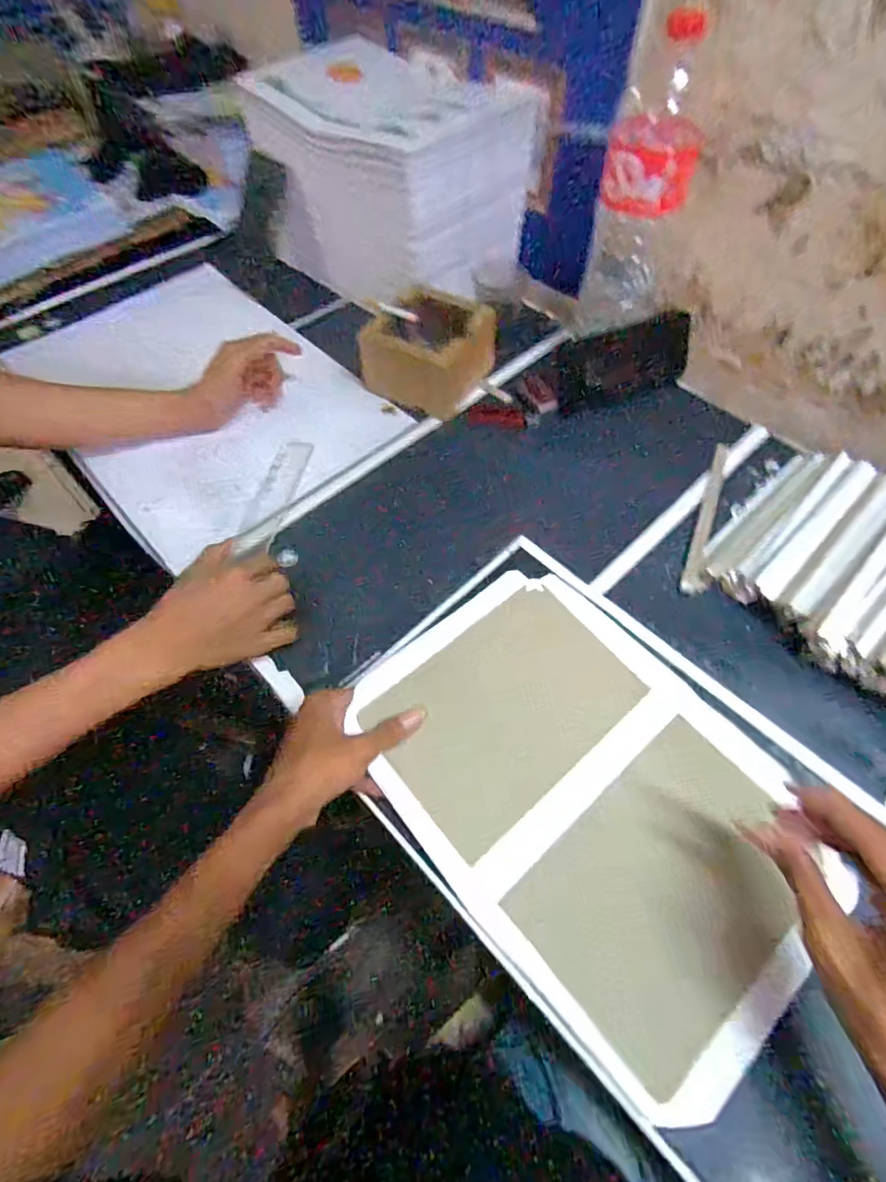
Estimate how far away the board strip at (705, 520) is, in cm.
57.0
